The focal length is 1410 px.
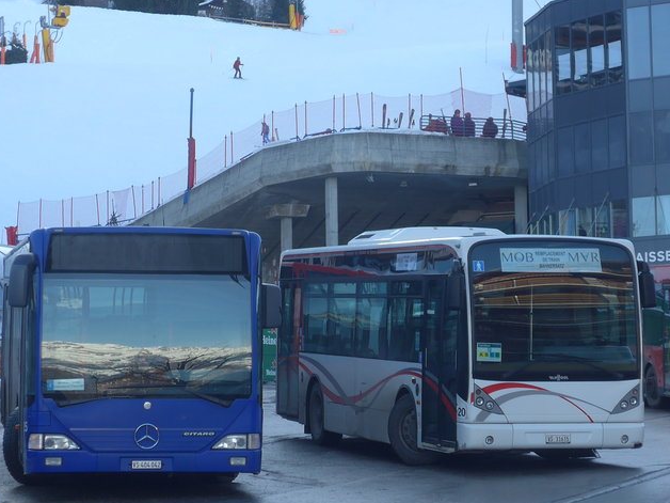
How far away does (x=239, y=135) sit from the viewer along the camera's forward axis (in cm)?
6900

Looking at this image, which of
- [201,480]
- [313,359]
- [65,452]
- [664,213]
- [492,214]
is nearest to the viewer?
[65,452]

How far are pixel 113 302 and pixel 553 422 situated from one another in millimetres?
5897

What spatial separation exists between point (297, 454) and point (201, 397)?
644cm

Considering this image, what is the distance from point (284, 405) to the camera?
24136 millimetres

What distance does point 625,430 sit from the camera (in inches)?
704

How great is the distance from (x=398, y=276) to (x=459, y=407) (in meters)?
2.51

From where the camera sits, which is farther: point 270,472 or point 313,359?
point 313,359

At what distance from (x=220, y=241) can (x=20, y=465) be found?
3.65 meters

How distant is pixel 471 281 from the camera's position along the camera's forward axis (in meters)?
17.8

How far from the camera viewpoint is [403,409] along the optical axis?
19.2m

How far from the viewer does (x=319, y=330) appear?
21.9 m

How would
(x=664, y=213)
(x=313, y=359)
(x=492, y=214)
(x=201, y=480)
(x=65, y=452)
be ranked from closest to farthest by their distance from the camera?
(x=65, y=452), (x=201, y=480), (x=313, y=359), (x=664, y=213), (x=492, y=214)

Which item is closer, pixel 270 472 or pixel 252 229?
pixel 270 472

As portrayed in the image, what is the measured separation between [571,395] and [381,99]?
50.6 m

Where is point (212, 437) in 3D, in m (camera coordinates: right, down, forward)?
(-1.30, 1.98, 15.10)

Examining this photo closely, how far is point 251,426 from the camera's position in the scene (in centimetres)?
1520

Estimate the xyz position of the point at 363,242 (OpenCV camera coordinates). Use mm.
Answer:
(423, -127, 21031)

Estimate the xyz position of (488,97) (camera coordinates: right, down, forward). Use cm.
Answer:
(667, -669, 6122)

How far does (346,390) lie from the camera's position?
21127 mm

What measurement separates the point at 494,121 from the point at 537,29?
4.69 meters

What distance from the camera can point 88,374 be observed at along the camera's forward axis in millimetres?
14904

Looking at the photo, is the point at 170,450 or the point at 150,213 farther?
the point at 150,213
